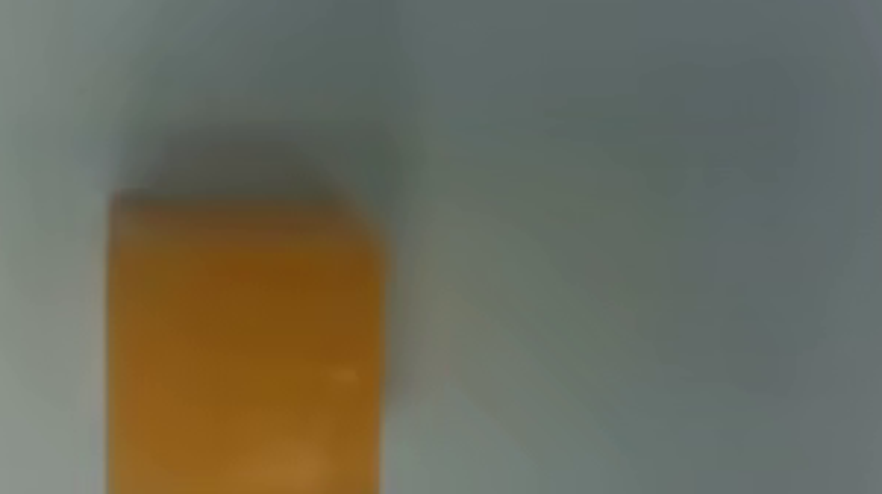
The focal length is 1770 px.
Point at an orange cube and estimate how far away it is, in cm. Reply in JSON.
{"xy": [239, 357], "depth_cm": 24.8}
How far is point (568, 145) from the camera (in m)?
0.290
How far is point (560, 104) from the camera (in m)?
0.289
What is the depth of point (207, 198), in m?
0.287
